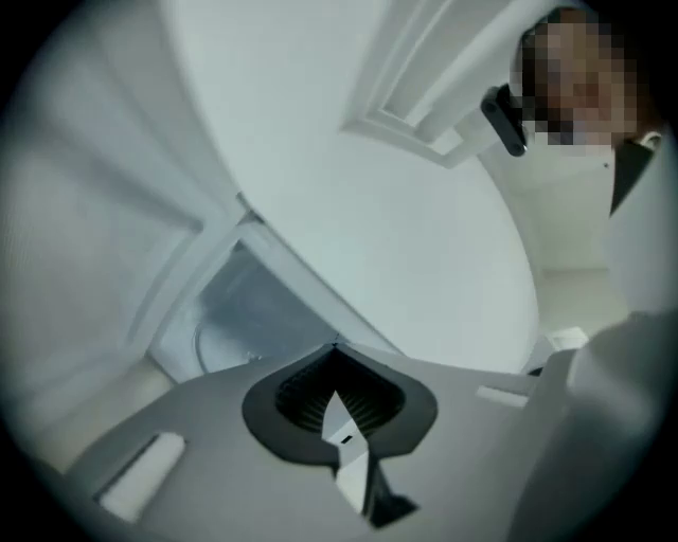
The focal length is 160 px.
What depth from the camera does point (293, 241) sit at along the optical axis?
0.512m

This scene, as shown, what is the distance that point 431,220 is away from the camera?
66.2cm

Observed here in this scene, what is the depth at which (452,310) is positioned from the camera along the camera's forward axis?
25.91 inches

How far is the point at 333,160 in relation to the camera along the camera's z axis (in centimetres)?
57.1

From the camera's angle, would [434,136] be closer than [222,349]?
No

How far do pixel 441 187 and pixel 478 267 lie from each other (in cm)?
48.0

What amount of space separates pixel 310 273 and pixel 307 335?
0.291m

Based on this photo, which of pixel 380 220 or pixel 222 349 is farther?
pixel 380 220

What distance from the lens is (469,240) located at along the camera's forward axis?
2.367 feet

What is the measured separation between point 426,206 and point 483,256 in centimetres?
49.5

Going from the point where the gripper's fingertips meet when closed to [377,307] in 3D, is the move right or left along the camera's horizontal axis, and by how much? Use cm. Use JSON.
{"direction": "right", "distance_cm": 13.2}

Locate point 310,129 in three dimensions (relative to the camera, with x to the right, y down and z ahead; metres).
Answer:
(-0.102, -0.509, 0.468)

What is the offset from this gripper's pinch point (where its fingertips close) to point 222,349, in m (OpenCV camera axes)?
(-0.221, 0.094, 0.129)

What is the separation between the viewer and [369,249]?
1.891ft

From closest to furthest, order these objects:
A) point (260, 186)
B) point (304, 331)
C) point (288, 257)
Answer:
point (288, 257) → point (304, 331) → point (260, 186)

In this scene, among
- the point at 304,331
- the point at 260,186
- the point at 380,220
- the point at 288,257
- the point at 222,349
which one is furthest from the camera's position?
the point at 380,220

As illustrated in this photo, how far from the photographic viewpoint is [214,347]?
0.225 metres

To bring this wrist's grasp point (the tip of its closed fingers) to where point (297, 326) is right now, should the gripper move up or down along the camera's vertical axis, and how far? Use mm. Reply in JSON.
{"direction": "down", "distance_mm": 97}

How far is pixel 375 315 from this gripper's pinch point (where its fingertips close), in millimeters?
484

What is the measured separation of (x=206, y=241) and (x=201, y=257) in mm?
19

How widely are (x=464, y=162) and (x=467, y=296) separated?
2.905ft

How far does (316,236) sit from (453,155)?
902 mm

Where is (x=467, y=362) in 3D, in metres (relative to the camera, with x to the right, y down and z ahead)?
(0.722, 0.524, 0.683)

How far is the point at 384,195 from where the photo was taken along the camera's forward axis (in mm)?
612

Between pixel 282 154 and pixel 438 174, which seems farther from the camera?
pixel 438 174

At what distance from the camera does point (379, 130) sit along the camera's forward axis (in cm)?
64.5

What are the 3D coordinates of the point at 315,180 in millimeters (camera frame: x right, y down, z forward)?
(-89, -332, 547)
